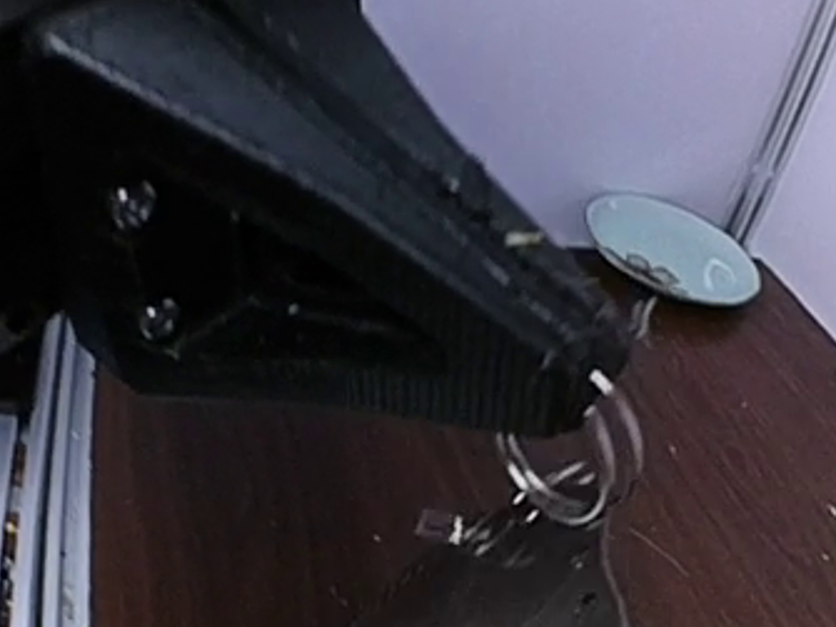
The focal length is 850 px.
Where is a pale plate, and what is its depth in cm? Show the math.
Location: (660, 243)
Endpoints: (587, 209), (757, 293)
Span in the image = sqrt((757 - 587)^2 + (293 - 209)^2) = 190 px
True span ≈ 19.7 cm
Depth = focal length * true span / span in the image = 850 * 19.7 / 190 = 88.1 cm
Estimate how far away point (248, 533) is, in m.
0.45
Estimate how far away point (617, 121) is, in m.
0.87
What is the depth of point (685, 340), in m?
0.74
